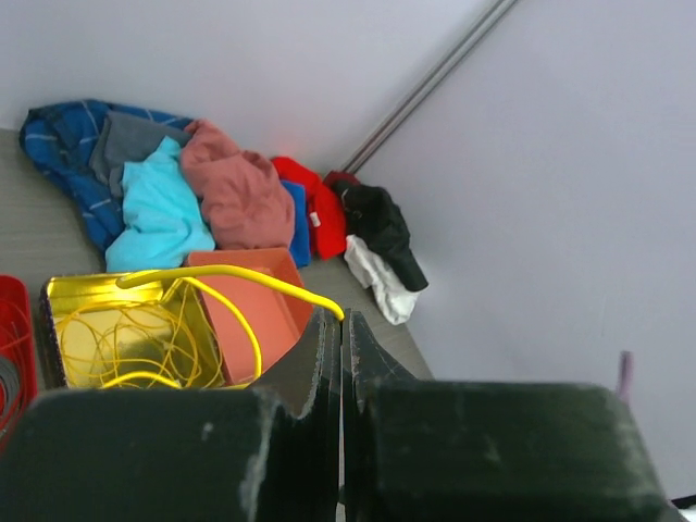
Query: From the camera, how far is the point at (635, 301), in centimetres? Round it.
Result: 69
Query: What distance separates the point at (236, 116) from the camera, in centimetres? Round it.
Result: 76
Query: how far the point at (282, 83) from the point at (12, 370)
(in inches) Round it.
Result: 23
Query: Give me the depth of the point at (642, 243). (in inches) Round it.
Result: 27
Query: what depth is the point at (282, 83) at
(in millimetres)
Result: 742
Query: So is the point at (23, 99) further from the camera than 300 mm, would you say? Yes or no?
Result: yes
